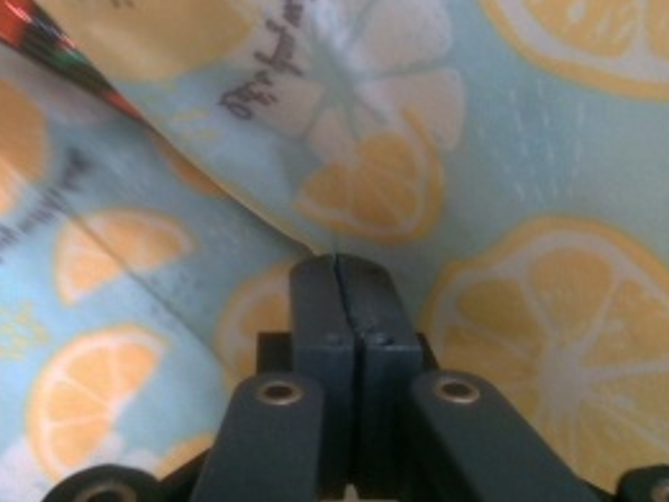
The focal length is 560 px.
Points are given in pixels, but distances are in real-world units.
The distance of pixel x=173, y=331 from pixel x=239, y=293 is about 0.02 m.
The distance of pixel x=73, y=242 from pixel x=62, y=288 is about 0.01 m.
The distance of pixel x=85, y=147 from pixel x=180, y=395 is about 0.06 m.
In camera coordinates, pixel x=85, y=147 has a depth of 0.13 m.
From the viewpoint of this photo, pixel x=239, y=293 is 0.13 m away.
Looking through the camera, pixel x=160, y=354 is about 0.12 m away.
